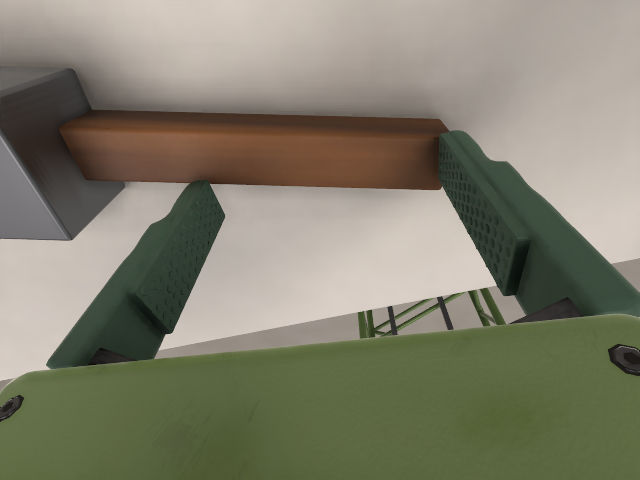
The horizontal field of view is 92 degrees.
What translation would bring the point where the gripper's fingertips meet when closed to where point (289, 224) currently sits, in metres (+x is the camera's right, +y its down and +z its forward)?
(-0.020, 0.018, 0.050)

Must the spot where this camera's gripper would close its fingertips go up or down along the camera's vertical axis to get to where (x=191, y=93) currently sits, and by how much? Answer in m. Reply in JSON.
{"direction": "up", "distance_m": 0.041}

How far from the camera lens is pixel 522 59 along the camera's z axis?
0.133 m

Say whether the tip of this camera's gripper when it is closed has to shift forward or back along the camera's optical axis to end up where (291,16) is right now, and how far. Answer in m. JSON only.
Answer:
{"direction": "back", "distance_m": 0.018}

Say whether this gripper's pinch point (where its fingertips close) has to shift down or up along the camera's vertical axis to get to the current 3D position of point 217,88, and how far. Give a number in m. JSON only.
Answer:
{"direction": "up", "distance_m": 0.043}

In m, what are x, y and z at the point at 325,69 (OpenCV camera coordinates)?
(0.002, -0.076, 0.138)

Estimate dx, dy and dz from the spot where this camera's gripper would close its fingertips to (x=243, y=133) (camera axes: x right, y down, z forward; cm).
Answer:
(-3.3, -1.7, -1.2)

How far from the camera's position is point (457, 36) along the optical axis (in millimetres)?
129

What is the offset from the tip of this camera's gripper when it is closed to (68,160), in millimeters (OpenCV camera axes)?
(-113, -7, -6)

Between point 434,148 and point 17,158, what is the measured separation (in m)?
0.164

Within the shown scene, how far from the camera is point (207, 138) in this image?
13.3 centimetres

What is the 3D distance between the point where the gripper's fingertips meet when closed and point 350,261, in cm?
8.4

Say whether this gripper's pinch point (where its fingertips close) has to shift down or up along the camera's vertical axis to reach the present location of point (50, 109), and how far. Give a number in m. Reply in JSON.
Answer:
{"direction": "up", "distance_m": 0.026}

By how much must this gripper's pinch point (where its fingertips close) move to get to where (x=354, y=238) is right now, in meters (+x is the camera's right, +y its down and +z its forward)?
(0.022, 0.027, 0.056)

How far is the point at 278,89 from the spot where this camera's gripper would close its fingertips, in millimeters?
46

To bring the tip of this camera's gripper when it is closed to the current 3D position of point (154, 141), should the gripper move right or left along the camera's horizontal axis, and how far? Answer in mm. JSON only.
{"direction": "left", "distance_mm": 73}

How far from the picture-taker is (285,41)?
132 millimetres

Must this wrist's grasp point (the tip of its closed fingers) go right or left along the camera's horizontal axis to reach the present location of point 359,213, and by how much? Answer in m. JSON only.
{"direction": "right", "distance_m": 0.023}

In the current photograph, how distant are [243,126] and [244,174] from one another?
0.021 metres

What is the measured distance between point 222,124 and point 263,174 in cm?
2.8
